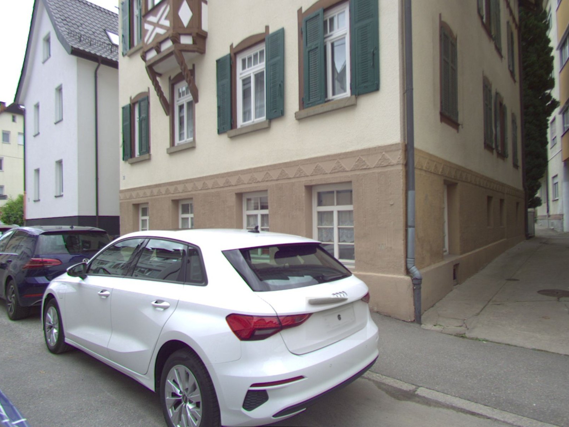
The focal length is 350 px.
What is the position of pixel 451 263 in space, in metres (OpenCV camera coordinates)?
(3.04, 0.88, 6.61)

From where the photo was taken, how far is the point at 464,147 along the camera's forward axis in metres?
7.79

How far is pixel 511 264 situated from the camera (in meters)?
8.90

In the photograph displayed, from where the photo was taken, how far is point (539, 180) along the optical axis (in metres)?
15.4

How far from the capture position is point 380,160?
5.38 meters

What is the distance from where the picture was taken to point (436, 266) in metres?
5.98

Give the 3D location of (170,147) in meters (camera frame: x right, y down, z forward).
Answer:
(-2.94, -1.66, 9.02)

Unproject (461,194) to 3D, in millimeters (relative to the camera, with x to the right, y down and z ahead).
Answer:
(3659, -389, 7483)

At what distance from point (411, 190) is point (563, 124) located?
57.3 ft

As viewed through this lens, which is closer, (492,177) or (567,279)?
(567,279)

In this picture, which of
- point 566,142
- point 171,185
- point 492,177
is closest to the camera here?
point 171,185

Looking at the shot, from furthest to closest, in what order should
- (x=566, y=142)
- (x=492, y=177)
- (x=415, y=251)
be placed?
1. (x=566, y=142)
2. (x=492, y=177)
3. (x=415, y=251)

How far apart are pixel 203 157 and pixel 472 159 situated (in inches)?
244

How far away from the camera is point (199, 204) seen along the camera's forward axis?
27.3 ft

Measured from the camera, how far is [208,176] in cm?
809

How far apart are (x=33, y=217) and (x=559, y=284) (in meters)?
19.4

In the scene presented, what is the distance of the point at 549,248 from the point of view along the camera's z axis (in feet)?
37.8

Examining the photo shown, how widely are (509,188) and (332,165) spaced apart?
859cm

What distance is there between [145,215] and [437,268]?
8.41m

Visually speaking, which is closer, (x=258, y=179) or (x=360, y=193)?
(x=360, y=193)

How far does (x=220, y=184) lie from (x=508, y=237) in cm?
918

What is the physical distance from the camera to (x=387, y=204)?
17.6ft

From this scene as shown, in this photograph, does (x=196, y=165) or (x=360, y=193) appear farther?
(x=196, y=165)
